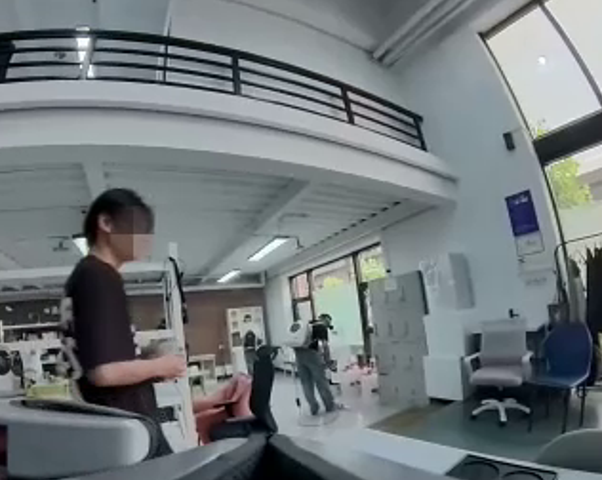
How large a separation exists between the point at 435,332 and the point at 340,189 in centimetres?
206.2

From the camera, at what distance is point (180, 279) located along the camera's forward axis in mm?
1702

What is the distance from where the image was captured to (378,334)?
394.8cm

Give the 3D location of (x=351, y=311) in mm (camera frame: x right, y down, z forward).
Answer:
(926, 1266, 5056)

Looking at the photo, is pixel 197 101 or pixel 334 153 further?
pixel 334 153

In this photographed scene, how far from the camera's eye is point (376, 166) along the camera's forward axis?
9.402ft

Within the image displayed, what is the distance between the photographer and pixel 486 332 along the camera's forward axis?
2568 mm

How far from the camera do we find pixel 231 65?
8.604 ft

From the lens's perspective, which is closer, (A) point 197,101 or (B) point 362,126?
(A) point 197,101

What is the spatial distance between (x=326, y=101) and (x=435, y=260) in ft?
7.265

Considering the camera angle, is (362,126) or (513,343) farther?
(362,126)

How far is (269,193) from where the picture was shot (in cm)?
333.5

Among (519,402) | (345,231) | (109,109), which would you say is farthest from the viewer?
(345,231)

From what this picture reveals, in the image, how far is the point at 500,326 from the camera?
2.471 metres

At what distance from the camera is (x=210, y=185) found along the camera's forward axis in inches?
115.49

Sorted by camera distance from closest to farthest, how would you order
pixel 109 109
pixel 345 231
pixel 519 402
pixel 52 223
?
pixel 109 109
pixel 519 402
pixel 52 223
pixel 345 231

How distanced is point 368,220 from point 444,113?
1918mm

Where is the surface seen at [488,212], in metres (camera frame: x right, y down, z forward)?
(2.219, -0.391, 3.204)

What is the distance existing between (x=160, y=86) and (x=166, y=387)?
217.2 centimetres

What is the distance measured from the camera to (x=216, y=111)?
2020 mm

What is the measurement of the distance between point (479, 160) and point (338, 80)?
1.921 meters

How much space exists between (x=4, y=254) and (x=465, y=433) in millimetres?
5985

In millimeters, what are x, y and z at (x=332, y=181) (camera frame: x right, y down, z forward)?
(297, -548, 2749)
